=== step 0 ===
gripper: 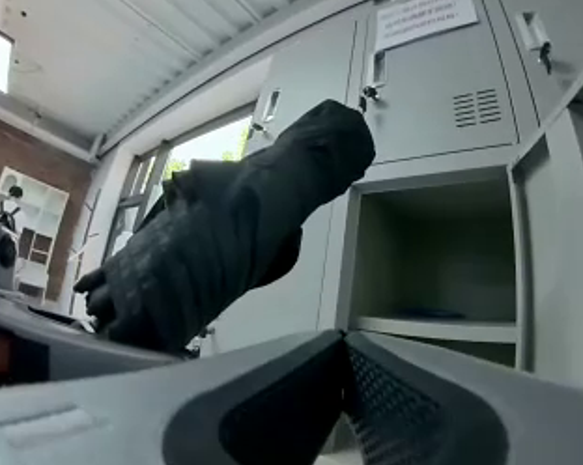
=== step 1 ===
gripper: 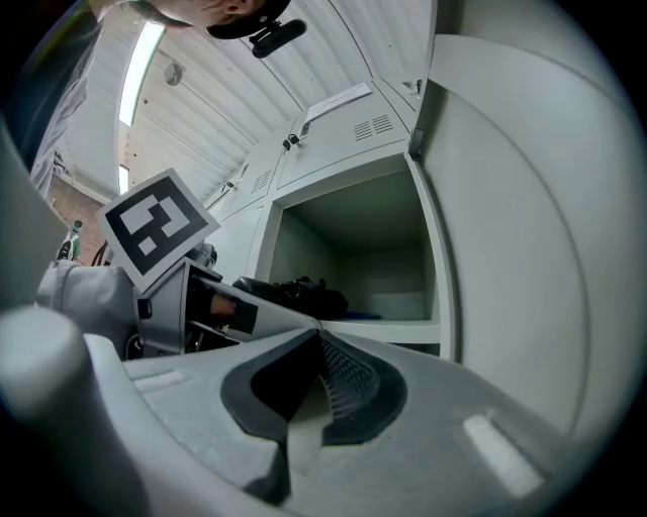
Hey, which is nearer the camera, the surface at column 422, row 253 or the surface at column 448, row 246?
the surface at column 448, row 246
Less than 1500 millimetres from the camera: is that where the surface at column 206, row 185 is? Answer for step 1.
nope
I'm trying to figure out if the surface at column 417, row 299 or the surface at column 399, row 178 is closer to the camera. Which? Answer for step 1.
the surface at column 399, row 178
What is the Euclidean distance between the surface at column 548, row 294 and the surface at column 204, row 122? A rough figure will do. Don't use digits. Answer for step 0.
two thousand eight hundred millimetres
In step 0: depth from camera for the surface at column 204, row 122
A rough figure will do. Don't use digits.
two thousand five hundred forty-nine millimetres
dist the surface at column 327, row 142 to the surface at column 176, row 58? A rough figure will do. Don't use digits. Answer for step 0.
two thousand six hundred nineteen millimetres
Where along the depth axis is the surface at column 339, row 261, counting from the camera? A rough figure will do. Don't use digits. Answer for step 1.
five hundred seventy-five millimetres
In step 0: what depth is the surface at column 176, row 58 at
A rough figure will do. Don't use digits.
two thousand one hundred fifty-six millimetres
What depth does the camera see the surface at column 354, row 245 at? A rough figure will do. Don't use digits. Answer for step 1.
four hundred ninety-six millimetres
